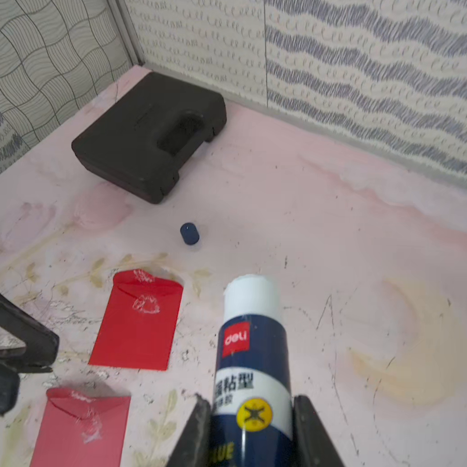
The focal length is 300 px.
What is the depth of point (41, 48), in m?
0.614
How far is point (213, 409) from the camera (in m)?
0.089
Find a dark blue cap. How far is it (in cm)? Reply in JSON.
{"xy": [188, 234], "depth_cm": 46.8}
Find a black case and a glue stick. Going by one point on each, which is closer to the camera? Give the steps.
Black case: at (146, 132), depth ≈ 52.7 cm
Glue stick: at (253, 353), depth ≈ 9.5 cm
Comparison: 9.5 < 52.7
Closer: glue stick
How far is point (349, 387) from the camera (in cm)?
36.7
